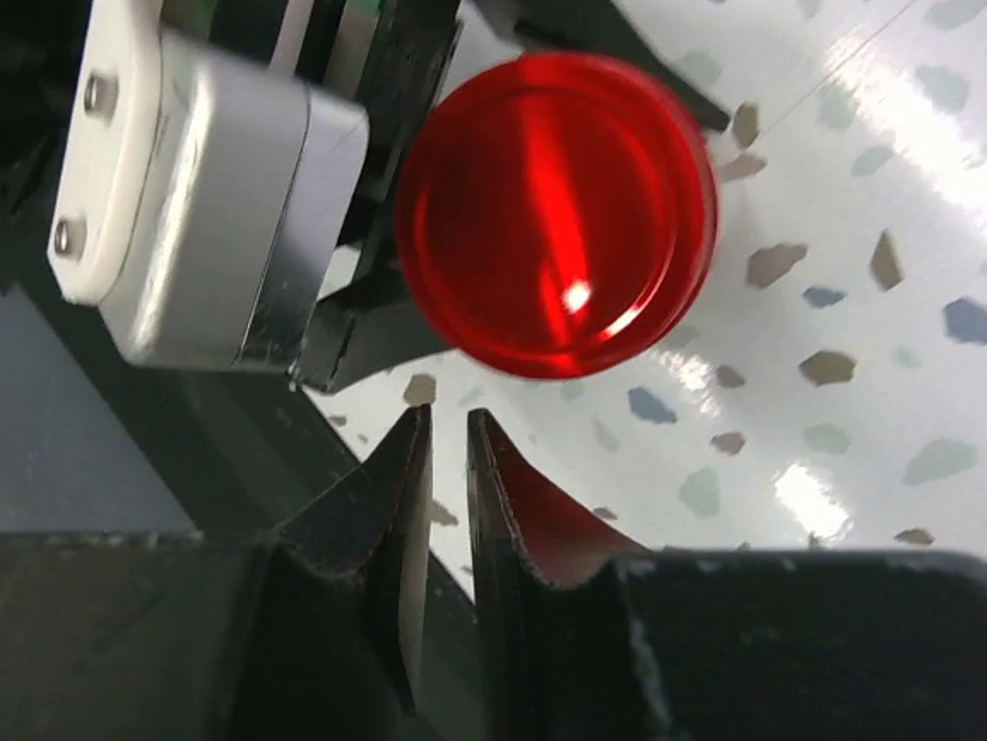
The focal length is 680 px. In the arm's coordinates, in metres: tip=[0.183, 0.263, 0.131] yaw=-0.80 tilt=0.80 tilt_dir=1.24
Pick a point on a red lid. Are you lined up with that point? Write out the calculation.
Red lid: at (560, 194)
Where the gripper would land, going straight down: (582, 335)
Offset right in the picture ≈ 0.025 m (measured in the arm's xy plane; from this camera angle, the point appears left of the landing spot)
Offset up in the picture ≈ 0.049 m
Picture right, in the arm's axes = (cos(yaw), sin(yaw)) = (cos(-0.80), sin(-0.80)) = (0.697, -0.717)
Picture up, in the arm's axes = (-sin(yaw), cos(yaw)) = (0.717, 0.697)
Move = offset right × picture right + offset up × picture up = 0.025 × (0.697, -0.717) + 0.049 × (0.717, 0.697) = (0.053, 0.016) m
Goal = tip + move = (0.183, 0.263) + (0.053, 0.016) = (0.236, 0.279) m
Length of the move = √(0.053² + 0.016²) = 0.055 m
Lined up (within 0.02 m)? 0.055 ≥ 0.02, so no
